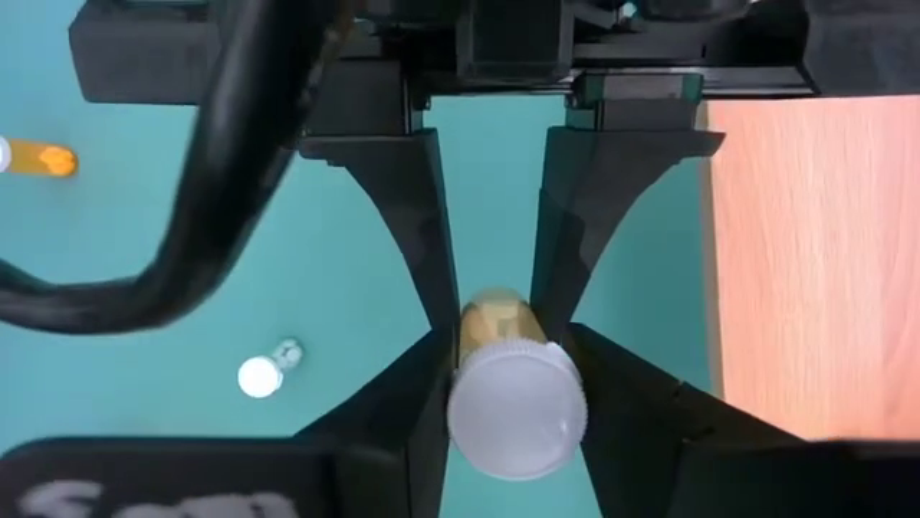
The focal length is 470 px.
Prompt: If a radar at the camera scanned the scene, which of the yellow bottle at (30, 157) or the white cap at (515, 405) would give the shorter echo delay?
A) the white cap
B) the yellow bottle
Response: A)

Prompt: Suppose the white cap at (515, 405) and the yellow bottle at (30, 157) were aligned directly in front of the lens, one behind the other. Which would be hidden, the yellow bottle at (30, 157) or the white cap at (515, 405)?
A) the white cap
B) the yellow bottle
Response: B)

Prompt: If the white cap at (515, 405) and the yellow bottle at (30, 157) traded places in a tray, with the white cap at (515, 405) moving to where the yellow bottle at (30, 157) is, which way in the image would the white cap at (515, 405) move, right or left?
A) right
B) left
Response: B)

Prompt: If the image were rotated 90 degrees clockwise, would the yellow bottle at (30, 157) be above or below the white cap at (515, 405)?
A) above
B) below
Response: A)

